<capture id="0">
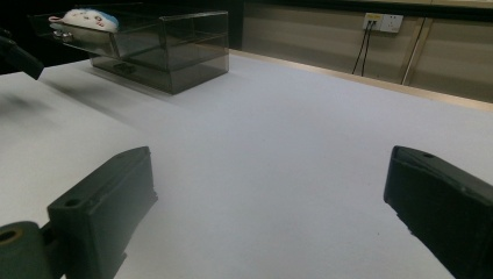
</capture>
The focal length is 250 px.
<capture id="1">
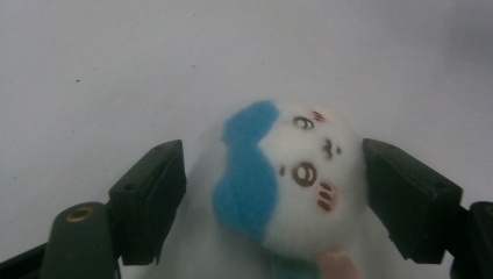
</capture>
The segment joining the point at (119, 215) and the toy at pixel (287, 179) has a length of 2 inches.
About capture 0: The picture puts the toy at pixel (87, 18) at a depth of 13 inches.
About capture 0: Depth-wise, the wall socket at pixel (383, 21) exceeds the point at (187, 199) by 34 inches.
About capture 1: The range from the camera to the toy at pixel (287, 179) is 3 inches.
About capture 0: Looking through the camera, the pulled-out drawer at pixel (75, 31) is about 14 inches away.
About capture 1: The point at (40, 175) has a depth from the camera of 4 inches.
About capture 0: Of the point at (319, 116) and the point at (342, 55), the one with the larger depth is the point at (342, 55).
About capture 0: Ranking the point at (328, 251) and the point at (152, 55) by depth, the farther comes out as the point at (152, 55).
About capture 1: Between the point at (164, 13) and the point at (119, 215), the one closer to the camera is the point at (119, 215).
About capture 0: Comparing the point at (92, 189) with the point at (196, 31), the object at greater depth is the point at (196, 31).
